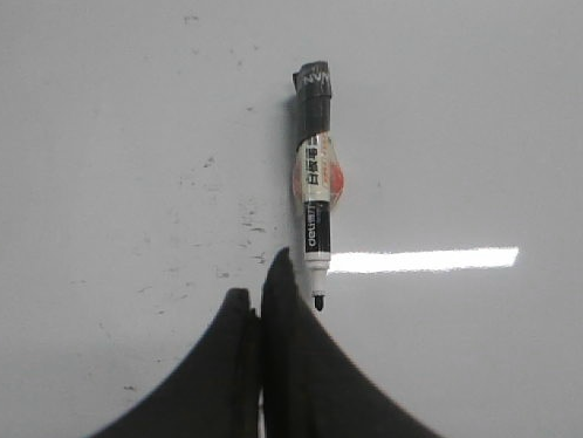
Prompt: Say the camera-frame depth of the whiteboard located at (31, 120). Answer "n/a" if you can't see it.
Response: 34.4 centimeters

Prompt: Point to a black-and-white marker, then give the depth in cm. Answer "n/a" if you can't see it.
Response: (314, 177), 31.5 centimeters

